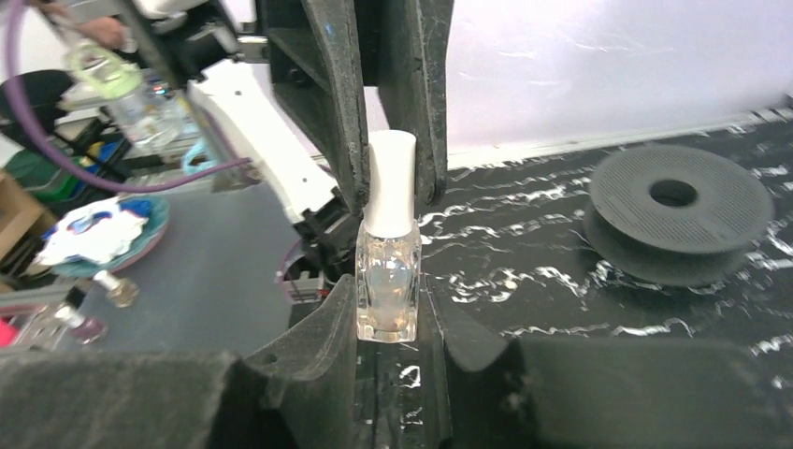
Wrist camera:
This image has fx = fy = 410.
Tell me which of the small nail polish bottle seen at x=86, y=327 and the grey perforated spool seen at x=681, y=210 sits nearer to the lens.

the grey perforated spool

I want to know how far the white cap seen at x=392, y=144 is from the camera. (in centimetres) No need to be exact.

12 centimetres

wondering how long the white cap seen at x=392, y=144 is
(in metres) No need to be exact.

0.03 metres

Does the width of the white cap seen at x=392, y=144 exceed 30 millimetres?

no

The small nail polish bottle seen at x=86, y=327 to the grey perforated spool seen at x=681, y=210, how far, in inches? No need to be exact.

33 inches

